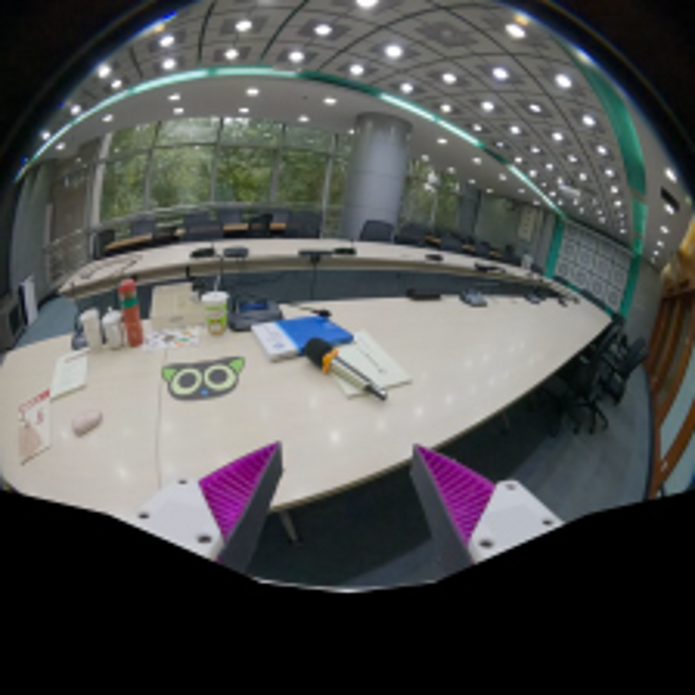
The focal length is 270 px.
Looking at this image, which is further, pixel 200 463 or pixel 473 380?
pixel 473 380

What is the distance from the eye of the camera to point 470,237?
8097mm

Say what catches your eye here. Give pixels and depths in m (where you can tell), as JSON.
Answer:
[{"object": "cream-white table", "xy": [466, 358], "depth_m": 0.960}, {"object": "white sheet", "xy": [367, 367]}, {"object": "black-and-white ringed mat", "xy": [203, 376], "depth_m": 0.648}]

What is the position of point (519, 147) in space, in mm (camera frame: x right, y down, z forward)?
(3305, -3833, 3227)

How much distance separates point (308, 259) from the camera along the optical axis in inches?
81.57

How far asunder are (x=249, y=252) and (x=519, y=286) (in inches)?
178.19

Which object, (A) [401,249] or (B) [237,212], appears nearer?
(A) [401,249]

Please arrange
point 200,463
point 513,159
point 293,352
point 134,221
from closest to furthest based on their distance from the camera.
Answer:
point 200,463, point 293,352, point 134,221, point 513,159

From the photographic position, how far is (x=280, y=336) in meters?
0.841

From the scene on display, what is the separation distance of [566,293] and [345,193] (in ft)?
17.688

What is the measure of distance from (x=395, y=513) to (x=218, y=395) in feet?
3.532

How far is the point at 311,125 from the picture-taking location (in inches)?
162.74

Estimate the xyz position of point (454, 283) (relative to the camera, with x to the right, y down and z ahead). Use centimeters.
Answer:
(135.8, -79.9, 321.8)

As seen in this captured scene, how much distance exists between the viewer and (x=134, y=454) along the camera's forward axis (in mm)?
387

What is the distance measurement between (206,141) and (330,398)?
5.684 meters

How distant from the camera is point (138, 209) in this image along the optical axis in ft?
11.292

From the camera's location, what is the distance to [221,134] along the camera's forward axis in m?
3.587

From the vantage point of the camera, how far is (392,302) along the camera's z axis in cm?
136.5
